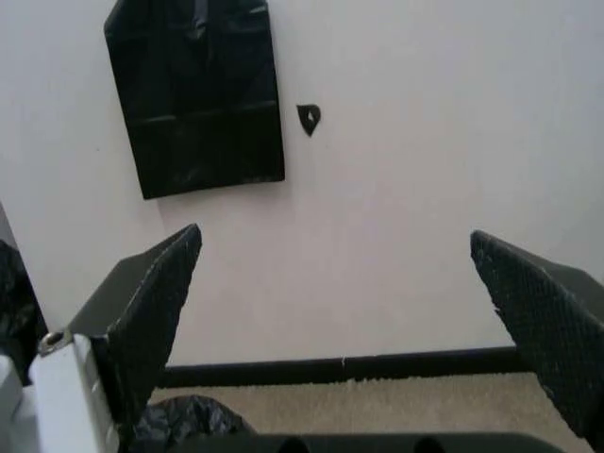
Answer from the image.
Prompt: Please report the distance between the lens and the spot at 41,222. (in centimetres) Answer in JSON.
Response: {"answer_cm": 73.1}

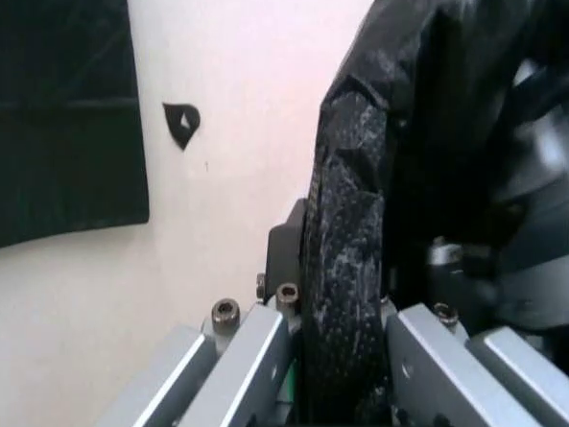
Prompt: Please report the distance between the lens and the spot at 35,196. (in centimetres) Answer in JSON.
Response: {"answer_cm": 33.9}

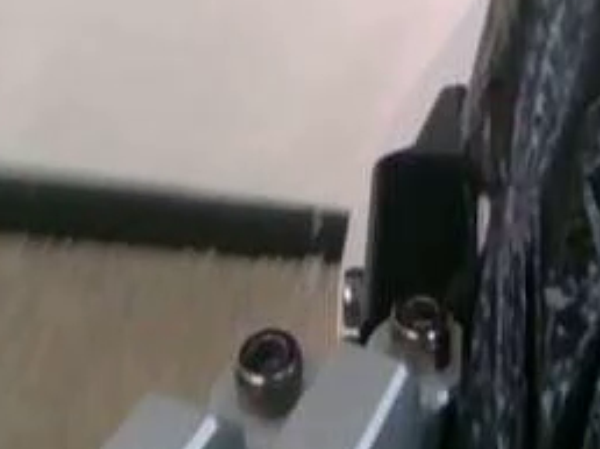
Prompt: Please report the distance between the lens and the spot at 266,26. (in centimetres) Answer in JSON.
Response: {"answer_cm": 55.2}

